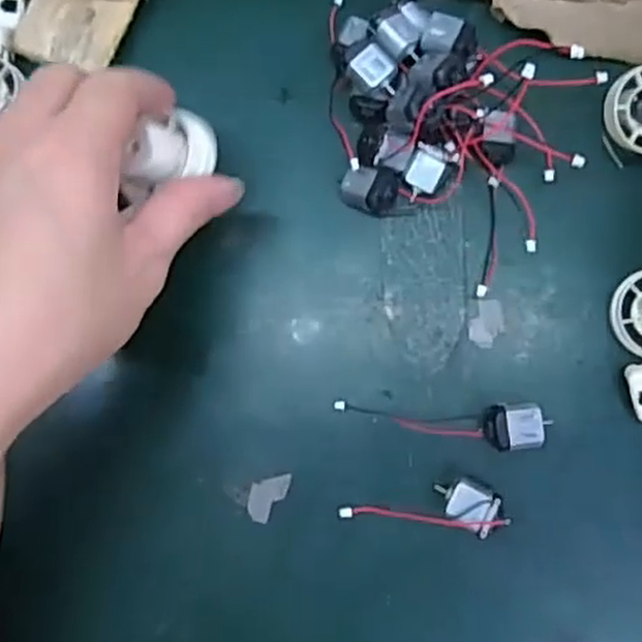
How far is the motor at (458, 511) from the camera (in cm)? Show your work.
Opposite edges: (346, 505), (506, 526)
Physical size ≈ 6.9 cm
Size in the image = √((506 − 346)² + (526 − 505)²) = 161 px
Focal length ≈ 770 px
Depth = focal length × physical size / size in the image = 770 × 6.9 / 161 = 33.0 cm
